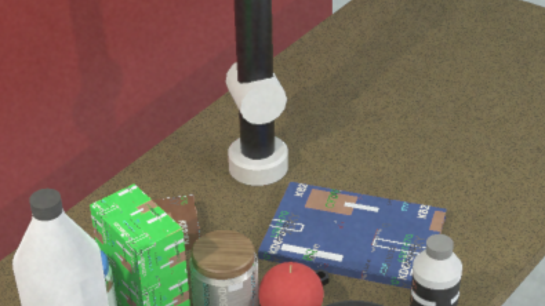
What's the camera depth reading for the bottle at <435, 284>?
4 feet
So how far away from us is point <323, 223> in this picture?
5 feet
So how far away from us is point <242, 294> in this picture?
4 feet
Give me the range from the camera to point <236, 94>.
5 feet
Which is farther from the spot the photo was taken from, point <403, 258> or point <55, 257>?
point <403, 258>
